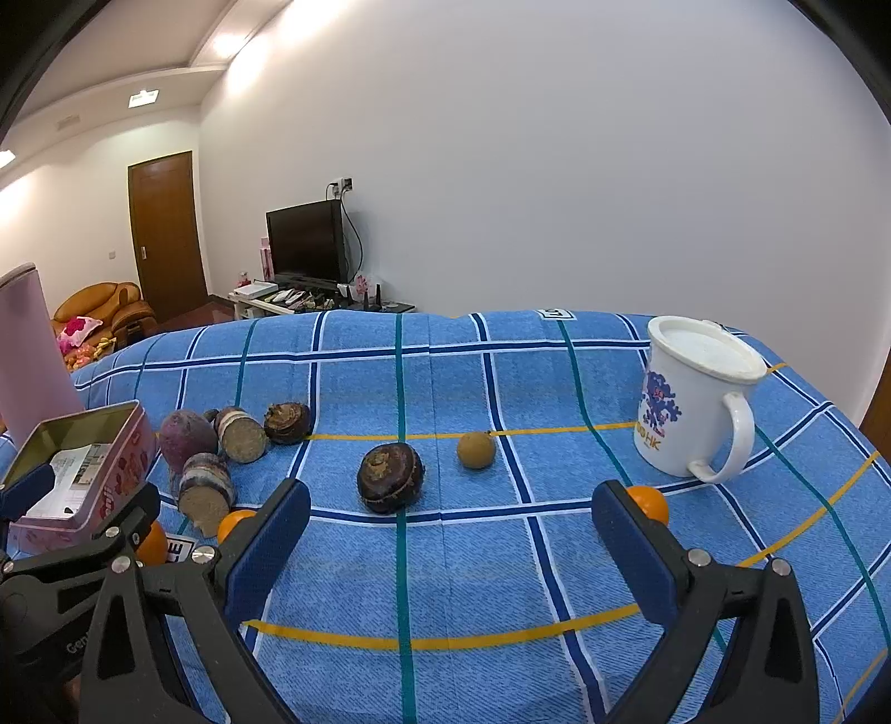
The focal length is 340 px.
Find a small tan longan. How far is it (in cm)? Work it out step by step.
Location: (476, 450)
Opposite edges: (456, 451), (495, 451)
Size in the image = 495 − 456 = 39 px
Physical size ≈ 2.7 cm
Depth = focal length × physical size / size in the image = 340 × 2.7 / 39 = 23.5 cm
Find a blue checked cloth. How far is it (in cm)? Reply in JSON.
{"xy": [446, 563], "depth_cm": 16.8}
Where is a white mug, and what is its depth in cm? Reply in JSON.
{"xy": [696, 407], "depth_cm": 18.3}
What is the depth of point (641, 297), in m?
1.003
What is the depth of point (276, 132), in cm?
169.3
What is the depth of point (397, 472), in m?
0.198
